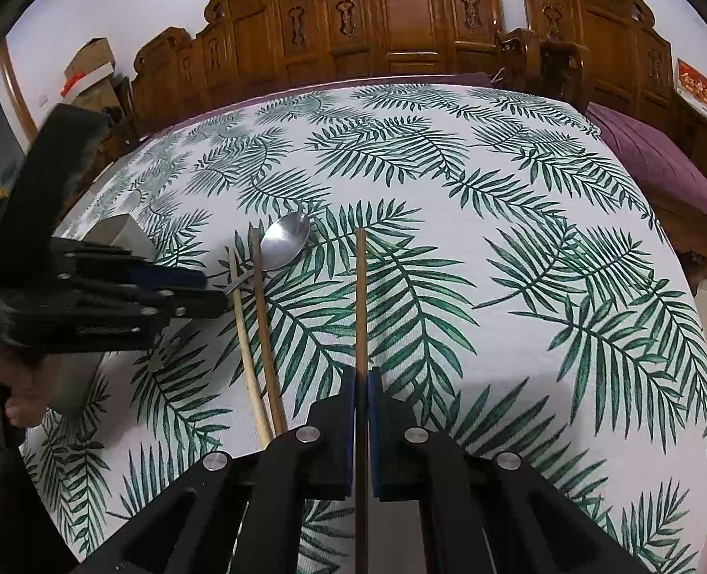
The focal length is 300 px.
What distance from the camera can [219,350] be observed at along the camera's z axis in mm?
178

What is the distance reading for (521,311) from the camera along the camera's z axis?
0.510 ft

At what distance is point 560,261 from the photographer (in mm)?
172

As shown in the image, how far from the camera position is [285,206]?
0.261m

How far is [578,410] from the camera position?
11.2 cm

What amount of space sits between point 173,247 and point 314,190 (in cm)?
15.8

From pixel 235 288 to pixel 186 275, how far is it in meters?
0.039

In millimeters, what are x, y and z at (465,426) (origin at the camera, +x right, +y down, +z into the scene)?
(54, 67, 125)

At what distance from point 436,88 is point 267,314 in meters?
0.501

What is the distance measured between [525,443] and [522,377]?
3.6cm

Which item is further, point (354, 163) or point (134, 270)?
point (354, 163)

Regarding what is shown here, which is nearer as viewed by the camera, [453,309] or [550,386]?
[550,386]

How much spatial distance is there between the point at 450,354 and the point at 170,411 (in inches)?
7.06

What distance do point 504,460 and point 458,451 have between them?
0.013 meters

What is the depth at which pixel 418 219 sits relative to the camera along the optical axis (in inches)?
8.58

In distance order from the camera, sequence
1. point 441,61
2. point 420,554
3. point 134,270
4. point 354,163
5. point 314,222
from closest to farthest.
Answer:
point 420,554 < point 134,270 < point 314,222 < point 354,163 < point 441,61

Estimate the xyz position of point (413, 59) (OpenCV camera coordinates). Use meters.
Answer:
(0.220, -0.873, 0.873)

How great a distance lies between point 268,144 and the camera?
0.378 meters

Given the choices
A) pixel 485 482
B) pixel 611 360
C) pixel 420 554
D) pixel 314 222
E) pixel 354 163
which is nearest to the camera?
pixel 485 482

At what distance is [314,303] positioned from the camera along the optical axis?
0.187 meters

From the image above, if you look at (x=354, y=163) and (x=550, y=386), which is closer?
(x=550, y=386)

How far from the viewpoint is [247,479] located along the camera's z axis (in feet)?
0.212

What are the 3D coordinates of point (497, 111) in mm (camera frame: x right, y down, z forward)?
(207, -261, 342)
